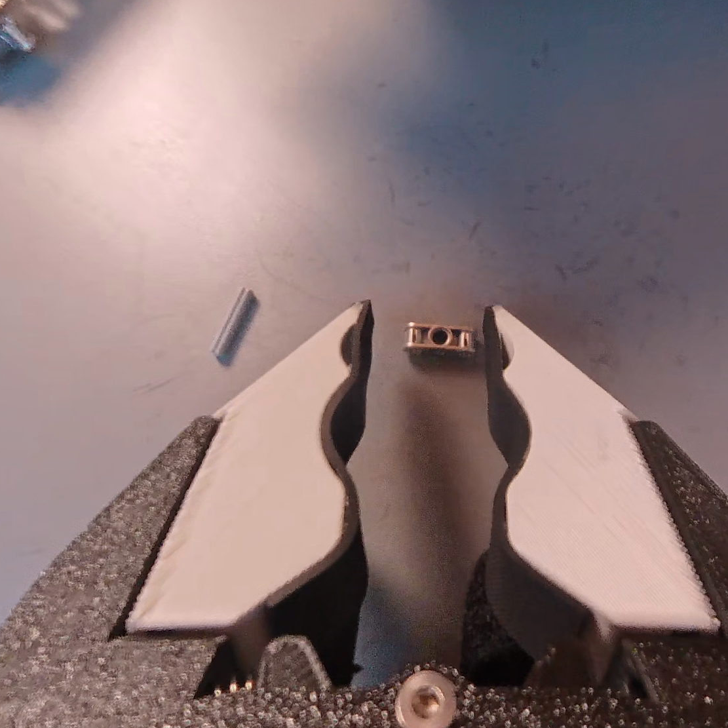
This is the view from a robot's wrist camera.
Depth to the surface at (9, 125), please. ~20.9 centimetres
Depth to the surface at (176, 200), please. ~19.4 centimetres
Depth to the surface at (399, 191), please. ~18.7 centimetres
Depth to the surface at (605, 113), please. ~18.8 centimetres
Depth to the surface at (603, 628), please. ~5.9 centimetres
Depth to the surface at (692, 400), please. ~15.4 centimetres
